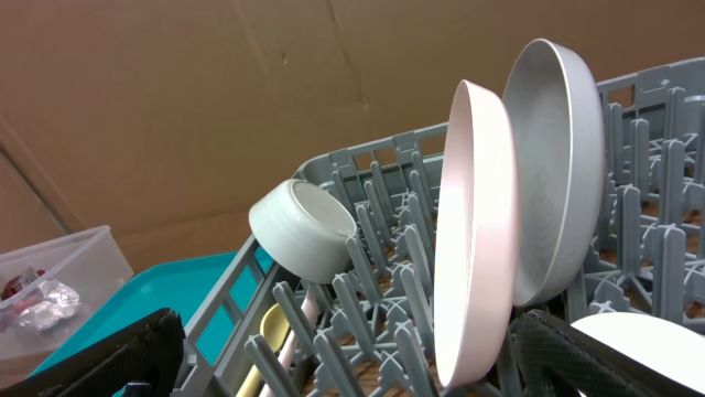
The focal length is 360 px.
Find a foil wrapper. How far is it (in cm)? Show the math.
Location: (55, 308)
Edges: (32, 299), (62, 319)
Apparent span = sqrt((62 - 32)^2 + (319 - 299)^2) = 36 px
Physical span: about 4.7 cm
Distance = focal length * physical span / apparent span = 360 * 4.7 / 36 = 47.0 cm
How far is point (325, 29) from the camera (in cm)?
54.6
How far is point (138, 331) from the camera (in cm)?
7.7
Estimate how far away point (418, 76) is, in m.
0.550
